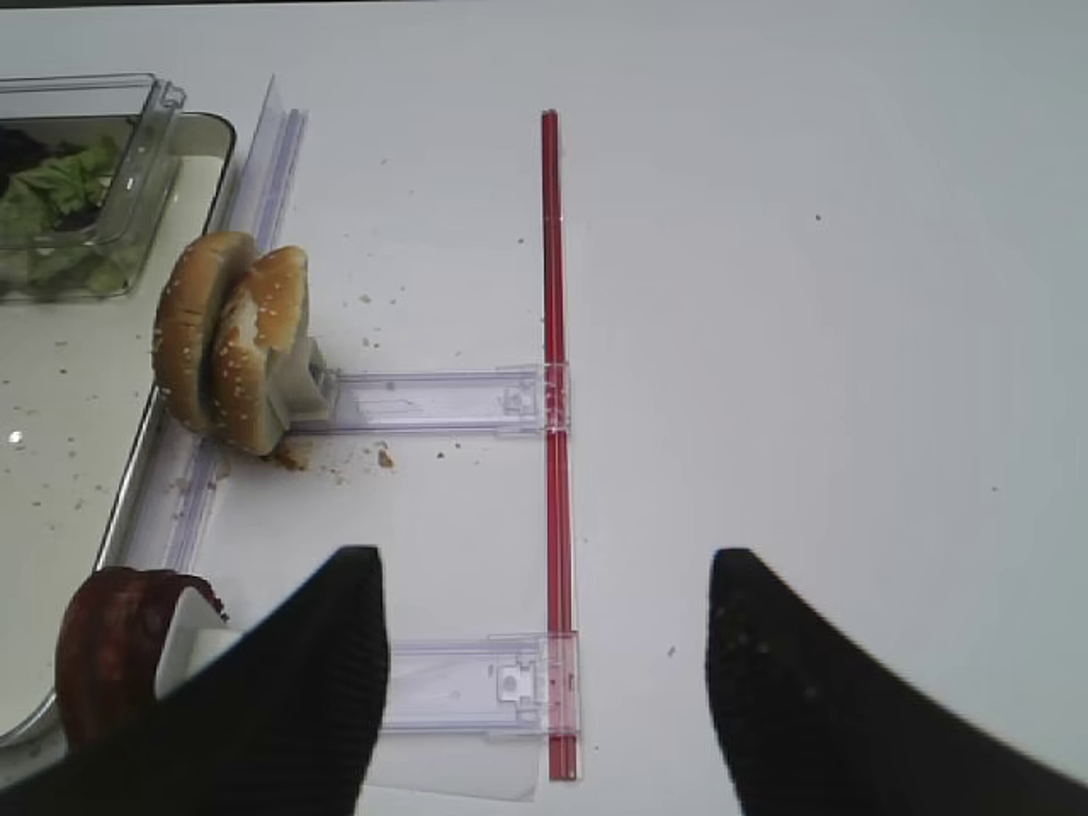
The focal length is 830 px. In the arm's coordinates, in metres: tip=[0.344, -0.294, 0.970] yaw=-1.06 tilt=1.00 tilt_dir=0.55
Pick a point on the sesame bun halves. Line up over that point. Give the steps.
Sesame bun halves: at (230, 339)
Spot straight below the gripper: (579, 803)
Gap right in the picture ≈ -0.128 m
Gap up in the picture ≈ 0.148 m
Picture right, in the arm's axes = (cos(yaw), sin(yaw)) = (cos(-1.06), sin(-1.06)) = (0.489, -0.872)
Picture up, in the arm's axes = (-sin(yaw), cos(yaw)) = (0.872, 0.489)
Move = gap right × picture right + gap up × picture up = -0.128 × (0.489, -0.872) + 0.148 × (0.872, 0.489) = (0.066, 0.184) m
Goal = tip + move = (0.344, -0.294) + (0.066, 0.184) = (0.410, -0.110) m
Distance to move = √(0.066² + 0.184²) = 0.195 m
Already lined up (within 0.02 m)? 0.195 ≥ 0.02, so no
